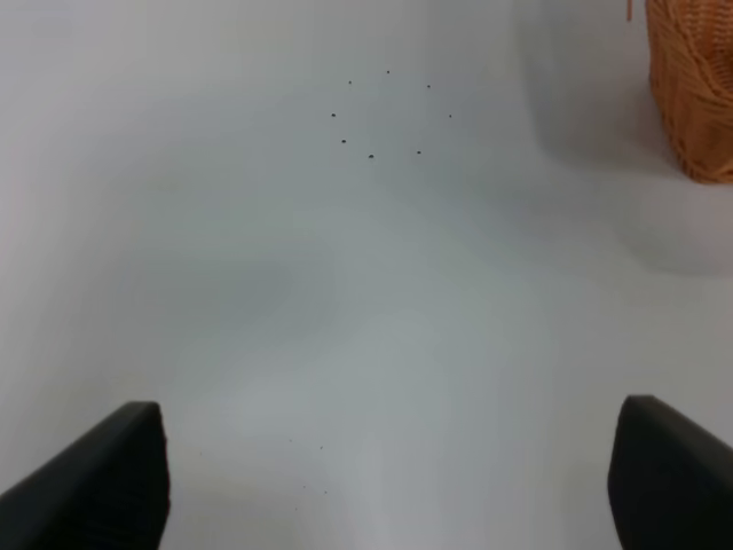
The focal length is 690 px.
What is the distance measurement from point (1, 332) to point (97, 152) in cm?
14.4

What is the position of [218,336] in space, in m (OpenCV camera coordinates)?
(-0.091, 0.034, 0.411)

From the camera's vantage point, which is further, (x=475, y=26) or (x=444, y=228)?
(x=475, y=26)

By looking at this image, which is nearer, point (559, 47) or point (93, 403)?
point (93, 403)

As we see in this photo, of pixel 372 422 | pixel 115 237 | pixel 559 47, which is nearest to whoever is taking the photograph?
pixel 372 422

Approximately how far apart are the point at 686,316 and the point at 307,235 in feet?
0.78

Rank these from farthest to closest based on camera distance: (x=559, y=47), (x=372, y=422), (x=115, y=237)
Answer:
1. (x=559, y=47)
2. (x=115, y=237)
3. (x=372, y=422)

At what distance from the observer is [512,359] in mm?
403

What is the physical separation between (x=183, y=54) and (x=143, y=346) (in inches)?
9.93

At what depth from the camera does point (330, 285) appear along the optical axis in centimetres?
42.9

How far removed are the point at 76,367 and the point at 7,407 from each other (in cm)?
4.0

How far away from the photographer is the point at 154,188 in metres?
0.47

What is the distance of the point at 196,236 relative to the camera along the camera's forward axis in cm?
44.9

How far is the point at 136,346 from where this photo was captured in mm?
407

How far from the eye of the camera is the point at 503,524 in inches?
13.94

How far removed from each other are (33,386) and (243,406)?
0.391ft

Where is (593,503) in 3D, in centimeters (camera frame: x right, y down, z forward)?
(11.3, 11.5, 36.0)

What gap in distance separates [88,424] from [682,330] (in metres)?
0.34

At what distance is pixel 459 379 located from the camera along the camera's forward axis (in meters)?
0.40

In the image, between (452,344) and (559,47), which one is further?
(559,47)

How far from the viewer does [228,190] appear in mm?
470

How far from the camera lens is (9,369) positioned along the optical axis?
40.0 centimetres

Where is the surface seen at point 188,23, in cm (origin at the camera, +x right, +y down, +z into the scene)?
(-14.8, -20.5, 56.1)
